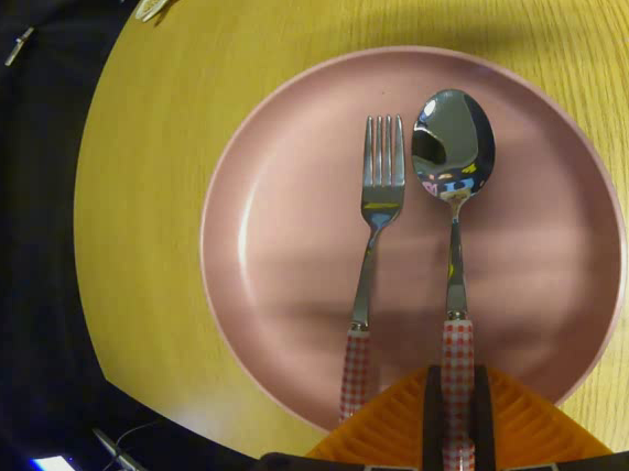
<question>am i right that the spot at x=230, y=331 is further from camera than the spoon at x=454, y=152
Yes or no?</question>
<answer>yes</answer>
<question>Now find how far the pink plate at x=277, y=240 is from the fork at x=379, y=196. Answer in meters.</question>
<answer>My estimate is 0.068 m.</answer>
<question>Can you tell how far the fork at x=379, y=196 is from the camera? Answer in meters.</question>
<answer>Approximately 0.171 m.</answer>
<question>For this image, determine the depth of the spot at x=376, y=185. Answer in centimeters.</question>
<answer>Depth: 17.2 cm.</answer>
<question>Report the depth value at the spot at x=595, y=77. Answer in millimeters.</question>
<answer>The spot at x=595, y=77 sits about 117 mm away.</answer>
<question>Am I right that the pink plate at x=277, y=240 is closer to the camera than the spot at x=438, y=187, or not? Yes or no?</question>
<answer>no</answer>
